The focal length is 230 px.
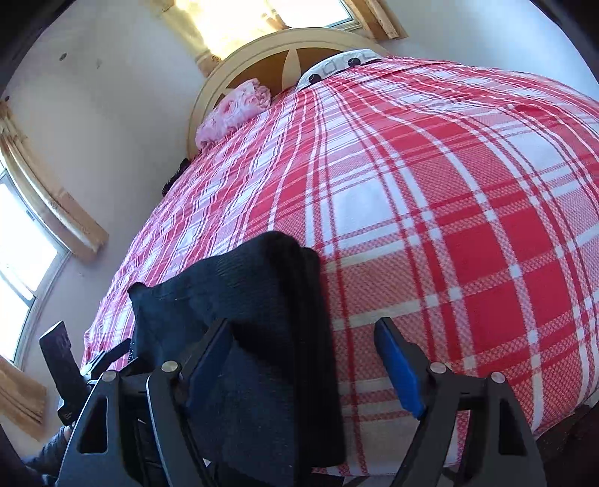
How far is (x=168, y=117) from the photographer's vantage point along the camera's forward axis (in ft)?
4.841

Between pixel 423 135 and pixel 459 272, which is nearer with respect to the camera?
pixel 459 272

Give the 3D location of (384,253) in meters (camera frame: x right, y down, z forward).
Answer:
(0.050, -0.002, 0.132)

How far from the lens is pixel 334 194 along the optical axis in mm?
183

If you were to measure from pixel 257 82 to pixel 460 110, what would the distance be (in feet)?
4.707

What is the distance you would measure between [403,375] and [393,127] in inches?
9.91

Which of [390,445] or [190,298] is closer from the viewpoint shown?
[390,445]

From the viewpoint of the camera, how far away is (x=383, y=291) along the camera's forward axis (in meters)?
0.122

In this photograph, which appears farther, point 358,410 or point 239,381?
point 239,381

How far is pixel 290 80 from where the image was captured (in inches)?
51.68

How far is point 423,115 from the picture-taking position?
0.213 meters

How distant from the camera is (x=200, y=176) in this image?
0.704 m

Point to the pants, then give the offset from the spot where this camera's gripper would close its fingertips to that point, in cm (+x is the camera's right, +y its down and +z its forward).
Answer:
(243, 318), offset (-3.5, -0.1, 0.0)

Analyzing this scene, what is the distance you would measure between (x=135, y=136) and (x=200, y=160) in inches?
51.54

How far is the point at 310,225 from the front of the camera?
0.584 ft

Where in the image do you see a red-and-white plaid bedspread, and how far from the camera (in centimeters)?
(449, 224), 11.6 centimeters

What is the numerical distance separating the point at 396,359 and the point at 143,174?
240.2 cm

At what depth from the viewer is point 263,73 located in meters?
1.259

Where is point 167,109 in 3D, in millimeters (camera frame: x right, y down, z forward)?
(-1143, -1267, 1423)
